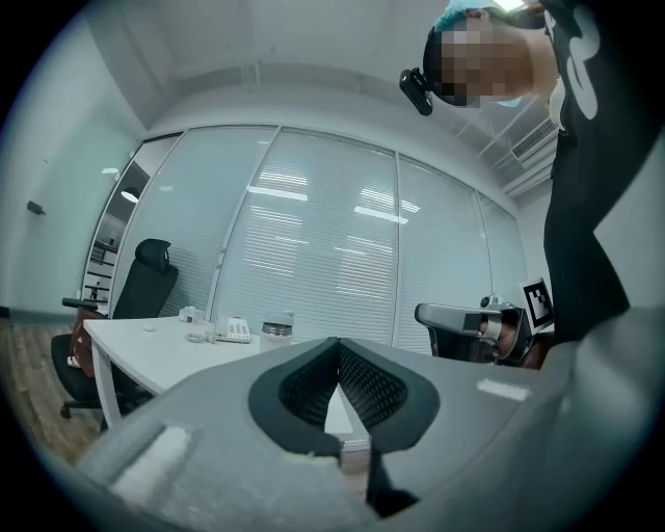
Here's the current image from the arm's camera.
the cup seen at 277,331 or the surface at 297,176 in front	the cup seen at 277,331
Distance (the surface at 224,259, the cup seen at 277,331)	74.1 centimeters
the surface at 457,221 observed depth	122.7 centimeters
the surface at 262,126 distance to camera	110.3 centimeters
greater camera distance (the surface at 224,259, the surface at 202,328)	the surface at 224,259
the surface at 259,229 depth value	92.0 centimeters
